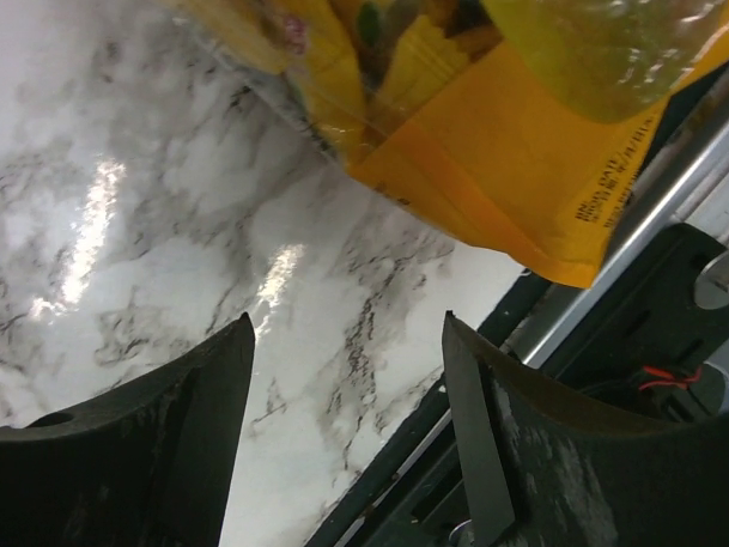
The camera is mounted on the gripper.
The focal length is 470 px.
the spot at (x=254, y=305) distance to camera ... 16.9cm
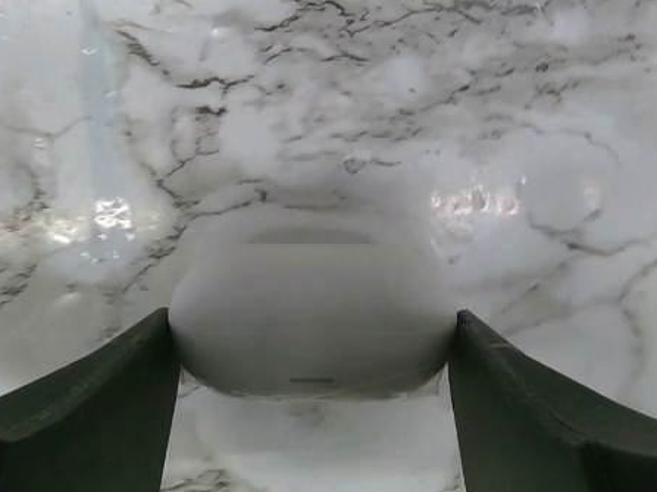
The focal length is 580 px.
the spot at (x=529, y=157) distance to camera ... 14.7cm
